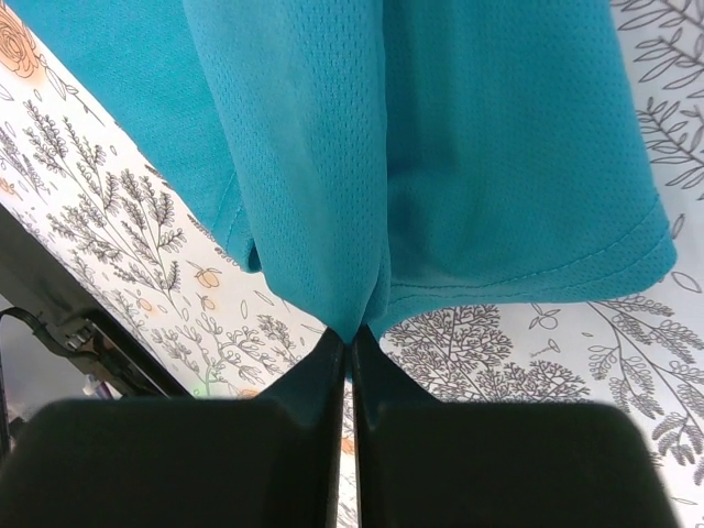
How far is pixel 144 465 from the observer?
3.1 cm

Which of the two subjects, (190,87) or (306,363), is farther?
(190,87)

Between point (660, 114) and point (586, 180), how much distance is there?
0.020 m

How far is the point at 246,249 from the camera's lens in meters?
0.173

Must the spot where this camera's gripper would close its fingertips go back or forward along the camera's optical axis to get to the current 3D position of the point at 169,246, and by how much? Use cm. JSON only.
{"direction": "forward", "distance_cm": 5.4}

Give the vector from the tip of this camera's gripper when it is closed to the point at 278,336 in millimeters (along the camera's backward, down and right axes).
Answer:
(-63, 14, -35)

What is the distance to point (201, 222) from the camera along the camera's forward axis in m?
0.177

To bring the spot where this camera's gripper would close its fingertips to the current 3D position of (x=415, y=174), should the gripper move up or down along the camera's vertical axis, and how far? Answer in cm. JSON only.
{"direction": "up", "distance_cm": 4.7}

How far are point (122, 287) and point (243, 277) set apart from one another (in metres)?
0.099

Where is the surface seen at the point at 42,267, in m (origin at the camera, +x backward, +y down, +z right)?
(-0.276, -0.001, -0.200)

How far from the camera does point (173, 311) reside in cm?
24.1

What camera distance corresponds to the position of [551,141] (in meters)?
0.104

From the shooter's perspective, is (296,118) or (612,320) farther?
(612,320)

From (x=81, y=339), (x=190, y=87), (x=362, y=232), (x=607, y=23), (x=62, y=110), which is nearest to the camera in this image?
(x=607, y=23)

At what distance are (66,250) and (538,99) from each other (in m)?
0.258

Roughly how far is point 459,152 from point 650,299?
0.070 m

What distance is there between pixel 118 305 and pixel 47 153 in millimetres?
101

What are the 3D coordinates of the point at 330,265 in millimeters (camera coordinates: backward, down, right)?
(-122, -1, -6)

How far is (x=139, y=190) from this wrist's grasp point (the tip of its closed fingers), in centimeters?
11.3

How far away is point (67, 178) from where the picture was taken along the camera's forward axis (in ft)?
0.669

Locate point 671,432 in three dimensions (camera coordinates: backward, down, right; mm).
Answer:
(-150, 58, 112)

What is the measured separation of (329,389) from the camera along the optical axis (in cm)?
8.4

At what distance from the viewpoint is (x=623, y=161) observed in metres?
0.100

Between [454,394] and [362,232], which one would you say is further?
[454,394]

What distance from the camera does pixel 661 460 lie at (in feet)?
0.527

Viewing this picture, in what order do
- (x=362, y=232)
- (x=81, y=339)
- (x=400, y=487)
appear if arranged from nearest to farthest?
1. (x=400, y=487)
2. (x=362, y=232)
3. (x=81, y=339)

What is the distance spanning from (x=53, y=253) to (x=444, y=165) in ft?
0.811
